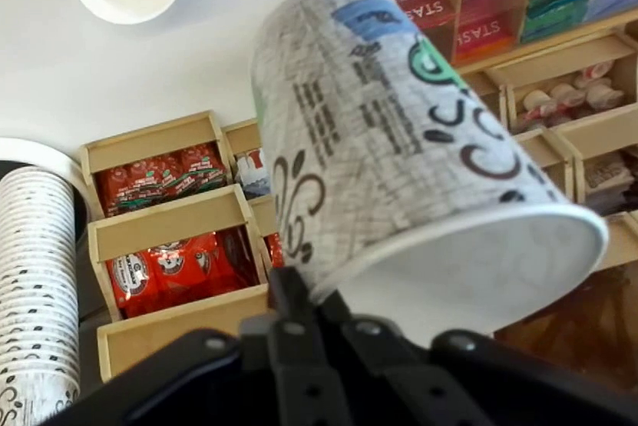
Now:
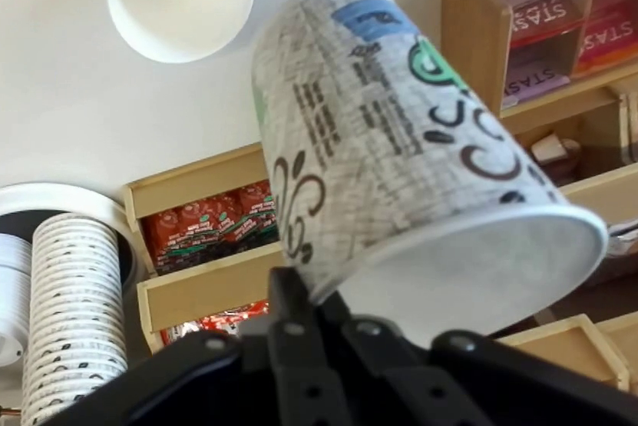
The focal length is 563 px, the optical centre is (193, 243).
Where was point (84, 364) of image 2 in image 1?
[38, 285]
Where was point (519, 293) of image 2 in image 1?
moved
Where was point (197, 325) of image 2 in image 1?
[139, 259]
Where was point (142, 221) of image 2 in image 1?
[96, 175]
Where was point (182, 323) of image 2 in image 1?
[125, 255]
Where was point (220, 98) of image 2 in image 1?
[166, 70]
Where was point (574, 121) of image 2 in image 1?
hidden
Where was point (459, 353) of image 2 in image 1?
on the gripper
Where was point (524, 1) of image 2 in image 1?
out of view
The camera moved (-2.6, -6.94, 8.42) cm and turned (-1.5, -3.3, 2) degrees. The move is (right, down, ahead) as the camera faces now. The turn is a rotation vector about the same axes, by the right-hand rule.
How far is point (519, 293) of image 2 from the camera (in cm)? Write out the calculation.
Same point in image 1: it moved, so can't triangulate
Depth ≈ 17.5 cm
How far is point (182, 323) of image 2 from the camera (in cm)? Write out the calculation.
Same point in image 1: (125, 255)
Lens distortion: small
With the camera's turn undone = (125, 255) rotated by (1.5, 3.3, -2) degrees = (158, 242)
Parallax in y = 242 − 323 = -81 px
Pixels from centre = 242 − 243 = -1 px
Depth = (focal length × move down − pixels from centre × move ahead) / parallax = (563 × (-6.94) − (-1) × 8.42) / (-81) = (-3907.22 − (-8.42)) / (-81) = -3898.8 / (-81) = 48.1 cm
